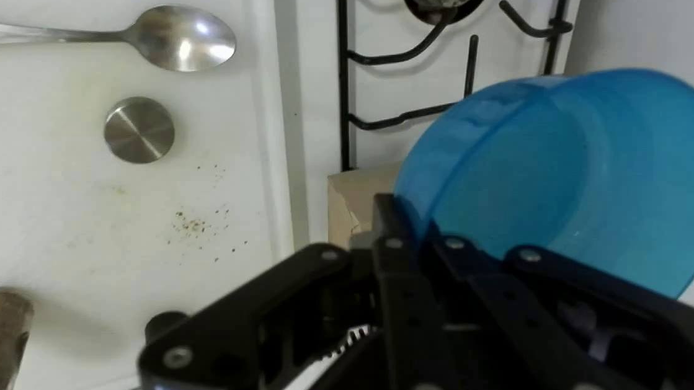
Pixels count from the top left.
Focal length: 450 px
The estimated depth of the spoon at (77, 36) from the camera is 27.4 cm.
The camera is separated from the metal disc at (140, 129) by 30.2 cm.
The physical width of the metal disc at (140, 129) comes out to 4.4 cm.
